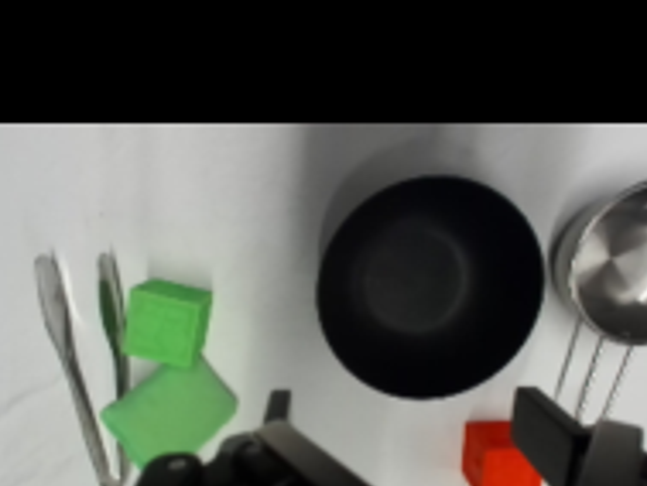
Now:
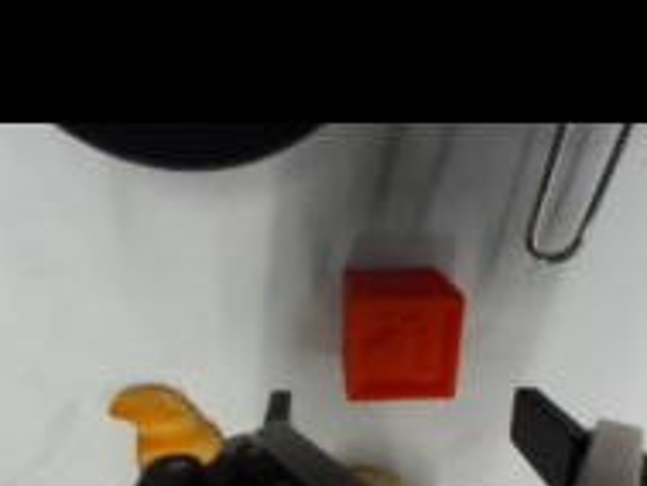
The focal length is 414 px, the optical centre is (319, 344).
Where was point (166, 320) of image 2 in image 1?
[356, 449]
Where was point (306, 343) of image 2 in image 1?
[436, 461]
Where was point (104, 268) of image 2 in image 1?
[325, 422]
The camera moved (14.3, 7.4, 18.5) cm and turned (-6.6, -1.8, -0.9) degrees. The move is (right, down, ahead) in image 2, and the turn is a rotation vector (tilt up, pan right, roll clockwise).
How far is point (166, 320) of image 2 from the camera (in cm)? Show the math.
Match in image 1: (356, 449)
Lens distortion: small
Corrected for the turn = (356, 449) rotated by (6.6, 1.8, 0.9) degrees = (367, 400)
Disparity in x = 367 - 166 = 201 px
Pixels from centre = 367 - 319 = 48 px
Depth = (focal length · move right - pixels from centre · move ahead) / disparity = (414 · 14.3 - 48 · 18.5) / 201 = (5920.2 - 888) / 201 = 5032.2 / 201 = 25.0 cm
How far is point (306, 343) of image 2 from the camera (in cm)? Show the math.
Match in image 1: (436, 461)
Lens distortion: small
Corrected for the turn = (436, 461) rotated by (6.6, 1.8, 0.9) degrees = (446, 414)
Disparity in x = 446 - 306 = 140 px
Pixels from centre = 446 - 319 = 127 px
Depth = (focal length · move right - pixels from centre · move ahead) / disparity = (414 · 14.3 - 127 · 18.5) / 140 = (5920.2 - 2349.5) / 140 = 3570.7 / 140 = 25.5 cm
